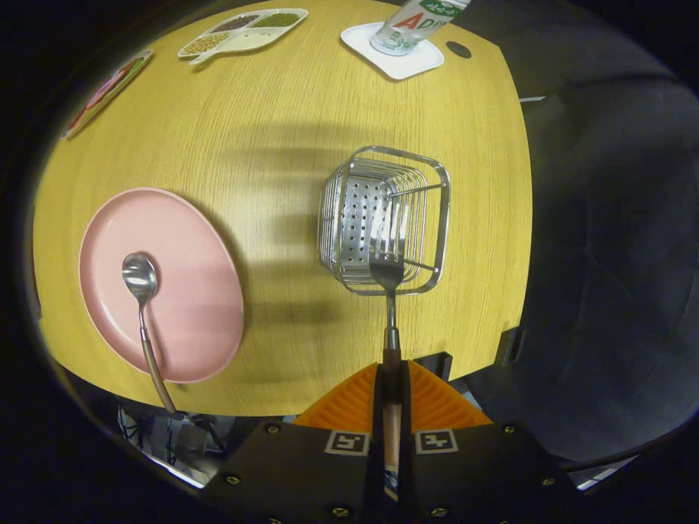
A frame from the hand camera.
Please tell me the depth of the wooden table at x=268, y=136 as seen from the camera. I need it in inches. Somewhere near 8 in.
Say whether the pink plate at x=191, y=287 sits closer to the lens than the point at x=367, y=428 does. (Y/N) N.
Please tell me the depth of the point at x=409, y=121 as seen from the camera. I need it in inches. Roughly 10 in from the viewpoint.
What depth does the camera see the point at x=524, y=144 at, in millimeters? 313 mm, roughly.
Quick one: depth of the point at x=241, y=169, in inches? It's about 8 in away.
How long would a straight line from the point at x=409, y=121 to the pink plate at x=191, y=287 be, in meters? Looks like 0.31 m.
